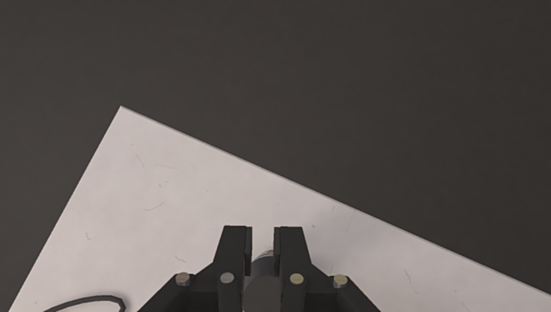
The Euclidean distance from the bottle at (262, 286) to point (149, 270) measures 17cm.
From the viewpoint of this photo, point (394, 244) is 35cm away.
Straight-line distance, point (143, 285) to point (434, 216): 88cm.
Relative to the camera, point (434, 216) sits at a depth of 102cm.
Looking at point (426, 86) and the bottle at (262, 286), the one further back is point (426, 86).
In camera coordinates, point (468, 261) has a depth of 35cm.
